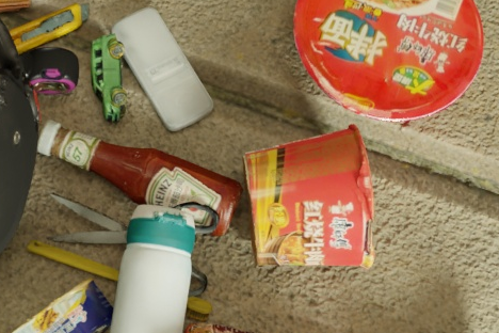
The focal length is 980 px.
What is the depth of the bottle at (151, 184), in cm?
96.1
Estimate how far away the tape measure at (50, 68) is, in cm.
98.9
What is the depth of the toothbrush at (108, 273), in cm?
95.3
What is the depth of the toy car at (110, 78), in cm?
99.8
